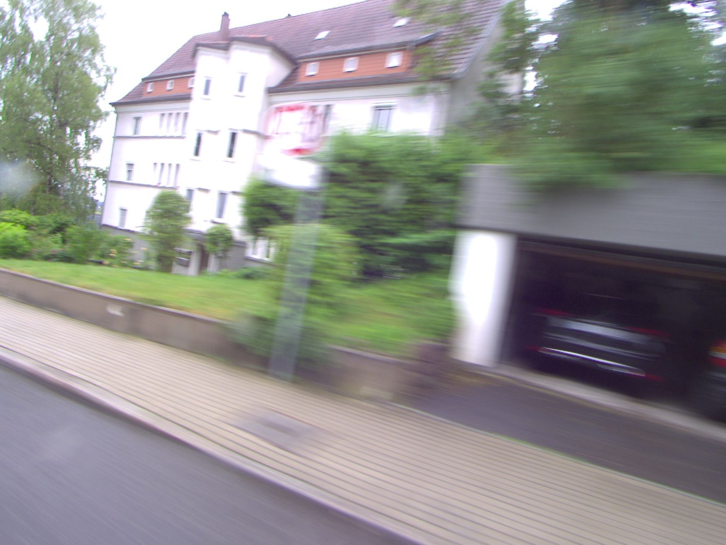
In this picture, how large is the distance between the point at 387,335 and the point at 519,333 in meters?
4.56

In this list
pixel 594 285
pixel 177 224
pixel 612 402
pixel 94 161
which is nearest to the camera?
pixel 612 402

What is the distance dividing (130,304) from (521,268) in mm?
6735

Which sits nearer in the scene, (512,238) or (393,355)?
(393,355)

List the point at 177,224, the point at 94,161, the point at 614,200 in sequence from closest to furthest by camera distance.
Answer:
the point at 614,200, the point at 177,224, the point at 94,161

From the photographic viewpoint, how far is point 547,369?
7.82 metres

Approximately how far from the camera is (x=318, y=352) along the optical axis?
17.3 ft

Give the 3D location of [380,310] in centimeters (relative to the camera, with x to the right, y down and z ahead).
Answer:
(25, 54, 659)

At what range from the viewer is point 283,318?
5986mm

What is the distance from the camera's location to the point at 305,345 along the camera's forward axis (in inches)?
216

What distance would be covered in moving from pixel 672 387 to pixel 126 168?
31251 millimetres

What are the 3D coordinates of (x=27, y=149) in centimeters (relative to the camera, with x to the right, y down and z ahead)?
(-2189, -771, 2851)

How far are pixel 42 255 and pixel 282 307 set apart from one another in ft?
40.7

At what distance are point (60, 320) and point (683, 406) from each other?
33.3 ft

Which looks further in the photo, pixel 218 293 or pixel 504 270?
pixel 218 293

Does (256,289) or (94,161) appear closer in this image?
(256,289)

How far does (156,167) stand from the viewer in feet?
90.8

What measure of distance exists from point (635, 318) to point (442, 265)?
2.86 metres

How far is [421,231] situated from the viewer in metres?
9.25

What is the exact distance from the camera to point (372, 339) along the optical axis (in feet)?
17.9

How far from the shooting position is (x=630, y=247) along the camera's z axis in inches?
227

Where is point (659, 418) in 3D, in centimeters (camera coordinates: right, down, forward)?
(371, 176, 575)

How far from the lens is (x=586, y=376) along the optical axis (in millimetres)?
7816
